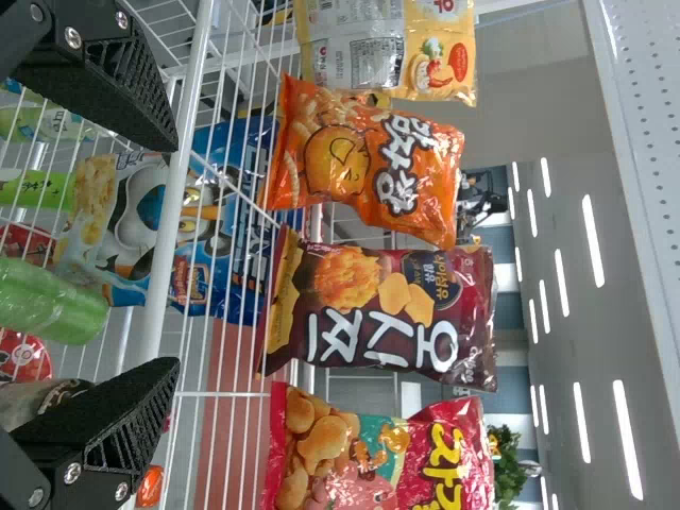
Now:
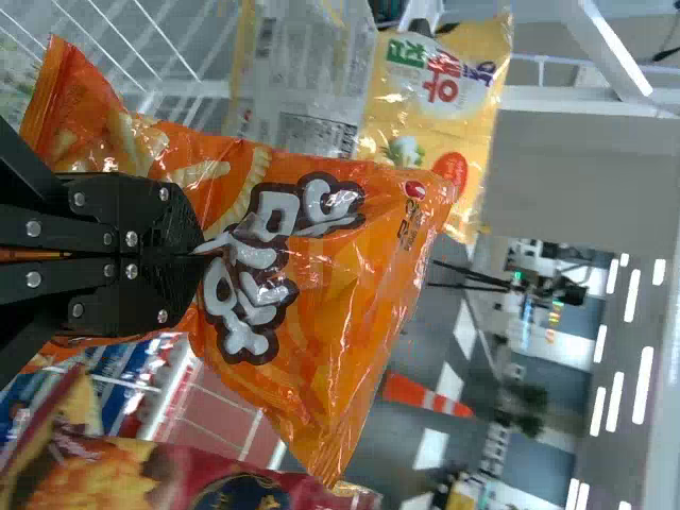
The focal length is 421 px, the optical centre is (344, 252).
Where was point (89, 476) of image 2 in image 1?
[341, 259]
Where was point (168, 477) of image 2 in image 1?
[381, 254]
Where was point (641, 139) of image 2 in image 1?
[515, 63]
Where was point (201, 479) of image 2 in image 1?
[397, 253]
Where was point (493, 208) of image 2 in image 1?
hidden
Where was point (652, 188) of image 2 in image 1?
[533, 101]
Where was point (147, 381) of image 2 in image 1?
hidden
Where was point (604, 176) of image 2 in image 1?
[495, 101]
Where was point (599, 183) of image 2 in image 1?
[493, 108]
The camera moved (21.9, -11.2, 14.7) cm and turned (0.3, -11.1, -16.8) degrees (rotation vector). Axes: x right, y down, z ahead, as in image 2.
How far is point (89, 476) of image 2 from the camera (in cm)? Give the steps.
Same point in image 1: (341, 259)
Lens distortion: small
With the camera's turn undone = (341, 259) rotated by (-0.3, 11.1, 16.8) degrees = (420, 272)
Shift in x = 420 - 89 = 331 px
Pixels from centre = 420 - 344 = 76 px
Depth = (focal length * move right - pixels from centre * move ahead) / shift = (421 * 21.9 - 76 * 14.7) / 331 = (9219.9 - 1117.2) / 331 = 8102.7 / 331 = 24.5 cm
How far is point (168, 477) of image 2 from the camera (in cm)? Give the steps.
Same point in image 1: (381, 254)
Lens distortion: small
With the camera's turn undone = (381, 254) rotated by (-0.3, 11.1, 16.8) degrees = (462, 279)
Shift in x = 462 - 168 = 294 px
Pixels from centre = 462 - 344 = 118 px
Depth = (focal length * move right - pixels from centre * move ahead) / shift = (421 * 21.9 - 118 * 14.7) / 294 = (9219.9 - 1734.6) / 294 = 7485.3 / 294 = 25.5 cm
